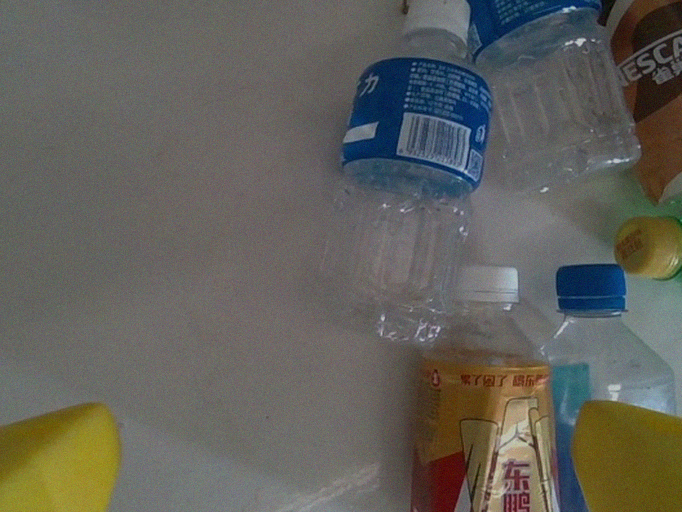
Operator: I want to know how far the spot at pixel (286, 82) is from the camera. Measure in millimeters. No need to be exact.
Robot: 260 mm.
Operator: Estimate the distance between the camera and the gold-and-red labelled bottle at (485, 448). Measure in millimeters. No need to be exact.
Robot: 206 mm.
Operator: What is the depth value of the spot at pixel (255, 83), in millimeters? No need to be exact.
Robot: 257 mm.
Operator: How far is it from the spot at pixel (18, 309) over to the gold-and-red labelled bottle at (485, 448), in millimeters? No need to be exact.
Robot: 215 mm.
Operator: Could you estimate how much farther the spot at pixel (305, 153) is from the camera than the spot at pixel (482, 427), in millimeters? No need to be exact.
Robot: 52 mm.
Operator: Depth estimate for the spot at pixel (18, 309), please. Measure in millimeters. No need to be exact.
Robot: 233 mm.
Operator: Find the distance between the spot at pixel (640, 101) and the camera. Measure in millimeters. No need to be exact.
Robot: 251 mm.
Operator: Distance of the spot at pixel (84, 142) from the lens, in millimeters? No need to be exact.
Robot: 242 mm.
